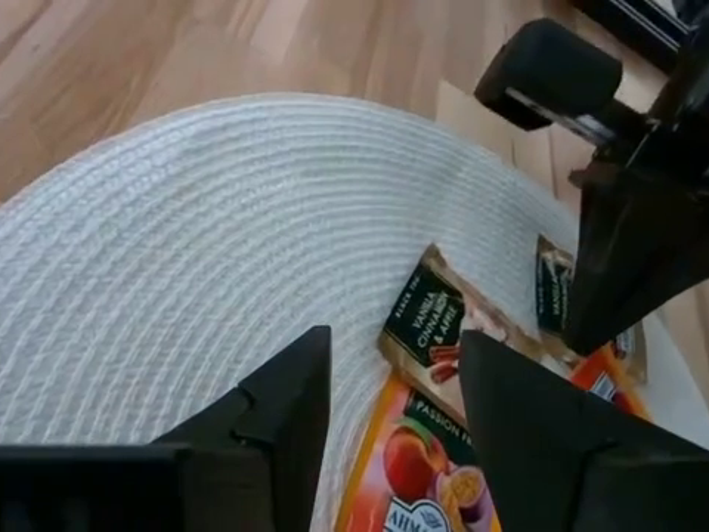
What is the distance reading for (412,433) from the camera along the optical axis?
175 millimetres

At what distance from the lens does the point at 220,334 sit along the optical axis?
0.162 m

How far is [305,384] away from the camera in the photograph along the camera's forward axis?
0.245 feet

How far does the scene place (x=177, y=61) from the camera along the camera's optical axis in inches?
7.91

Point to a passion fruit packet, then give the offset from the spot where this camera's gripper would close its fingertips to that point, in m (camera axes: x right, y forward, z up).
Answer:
[420, 461], offset (0.012, 0.062, -0.051)

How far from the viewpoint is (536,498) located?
7.1 centimetres

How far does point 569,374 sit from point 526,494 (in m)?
0.167

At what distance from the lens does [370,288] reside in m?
0.197

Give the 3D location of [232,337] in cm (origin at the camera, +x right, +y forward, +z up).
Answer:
(-4.1, 16.3, -2.4)

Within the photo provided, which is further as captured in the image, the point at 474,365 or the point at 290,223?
the point at 290,223

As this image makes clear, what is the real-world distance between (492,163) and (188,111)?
0.162 m

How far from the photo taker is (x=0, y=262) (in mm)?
141

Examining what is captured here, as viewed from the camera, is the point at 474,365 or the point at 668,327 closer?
the point at 474,365

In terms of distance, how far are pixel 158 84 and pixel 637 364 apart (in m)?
0.268

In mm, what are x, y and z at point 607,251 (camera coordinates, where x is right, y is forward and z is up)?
(106, 198, 6)

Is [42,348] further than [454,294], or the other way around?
[454,294]

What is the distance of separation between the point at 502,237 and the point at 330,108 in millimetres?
108

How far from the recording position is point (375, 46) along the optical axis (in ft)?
0.871
